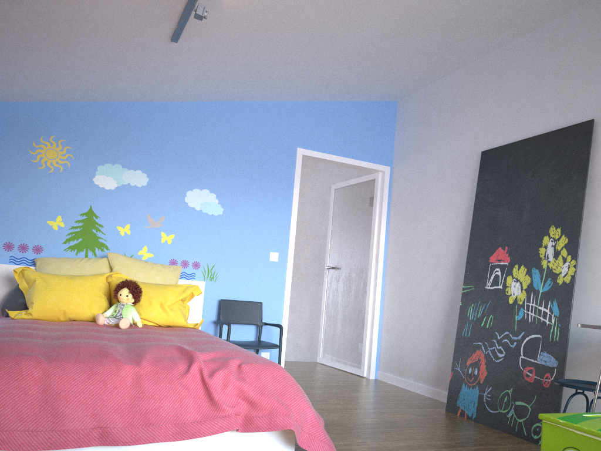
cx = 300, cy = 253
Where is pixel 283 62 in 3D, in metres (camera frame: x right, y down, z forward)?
(-0.12, -1.40, 3.80)

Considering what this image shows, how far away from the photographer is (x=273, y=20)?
308 centimetres

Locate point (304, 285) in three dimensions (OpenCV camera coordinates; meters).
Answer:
(0.06, 0.41, 6.93)

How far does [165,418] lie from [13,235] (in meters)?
2.49

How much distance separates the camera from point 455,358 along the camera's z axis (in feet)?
12.8

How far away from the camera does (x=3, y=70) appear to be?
10.8ft

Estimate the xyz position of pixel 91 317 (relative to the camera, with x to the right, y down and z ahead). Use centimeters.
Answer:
(-137, 42, 342)

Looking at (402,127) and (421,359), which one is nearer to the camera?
(421,359)

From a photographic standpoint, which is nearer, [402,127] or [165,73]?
[165,73]

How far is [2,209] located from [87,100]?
3.46ft

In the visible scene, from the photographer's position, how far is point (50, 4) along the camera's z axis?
257cm

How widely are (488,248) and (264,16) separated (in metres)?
2.23

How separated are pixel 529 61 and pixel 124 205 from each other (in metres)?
3.28

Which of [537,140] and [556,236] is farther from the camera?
[537,140]

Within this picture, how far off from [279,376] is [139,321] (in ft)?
4.42

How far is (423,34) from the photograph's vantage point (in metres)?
3.60

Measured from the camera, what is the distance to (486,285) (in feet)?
12.3

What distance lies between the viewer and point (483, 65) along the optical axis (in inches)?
167

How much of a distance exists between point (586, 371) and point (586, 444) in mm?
1581

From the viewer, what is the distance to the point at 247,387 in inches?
90.9

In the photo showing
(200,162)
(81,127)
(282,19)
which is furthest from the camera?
(200,162)

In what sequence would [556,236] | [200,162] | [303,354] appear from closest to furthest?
[556,236] → [200,162] → [303,354]

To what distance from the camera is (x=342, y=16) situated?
3130 mm
